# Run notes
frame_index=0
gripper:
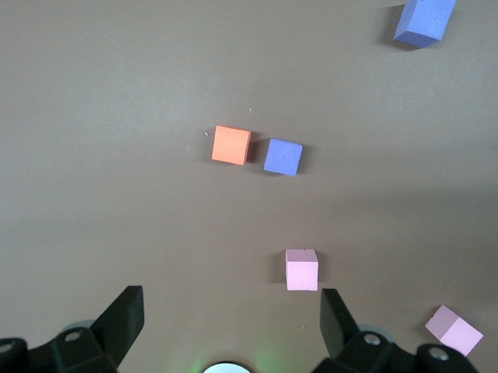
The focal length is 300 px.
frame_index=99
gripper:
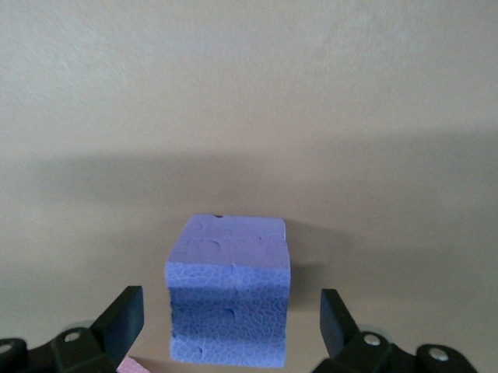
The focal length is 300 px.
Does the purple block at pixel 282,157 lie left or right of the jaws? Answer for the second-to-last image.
Right
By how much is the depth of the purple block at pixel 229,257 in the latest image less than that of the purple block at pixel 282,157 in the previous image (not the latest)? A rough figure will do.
41 cm
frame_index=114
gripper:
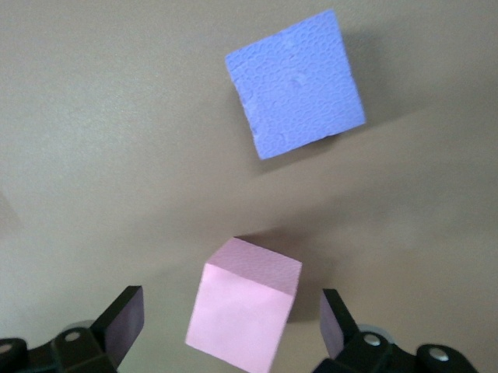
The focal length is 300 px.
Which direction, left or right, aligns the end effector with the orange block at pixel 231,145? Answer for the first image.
Left
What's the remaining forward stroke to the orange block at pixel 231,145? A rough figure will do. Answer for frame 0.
Approx. 40 cm
